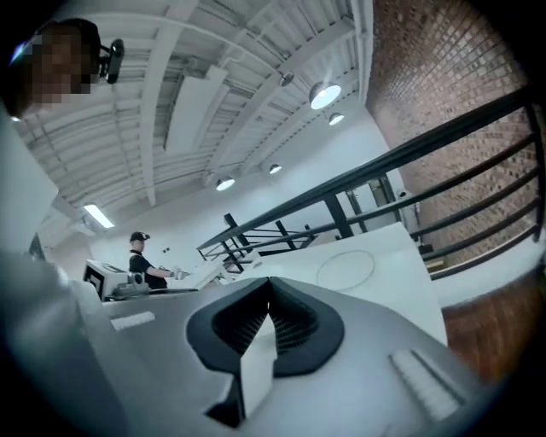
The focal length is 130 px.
Q1. Pick the nearer of pixel [284, 213] and pixel [350, 205].
A1. pixel [284, 213]

Q2. Identify whichever of pixel [363, 138] and pixel [303, 155] lies farther from the camera.
A2. pixel [303, 155]

Q3. If I'm looking through this camera, how far away is pixel [155, 189]?
A3. approximately 291 centimeters

Q4. How far away does pixel [351, 290] sit from the point where this was shot?
A4. approximately 27 centimeters

Q5. Distance of pixel [373, 188] from the lens?
A5. approximately 420 centimeters

Q6. need distance pixel [351, 290] to pixel [350, 205]
A6. approximately 551 centimeters

Q7. What's the 3D distance pixel [363, 138] to pixel [155, 189]?
A7. approximately 697 centimeters

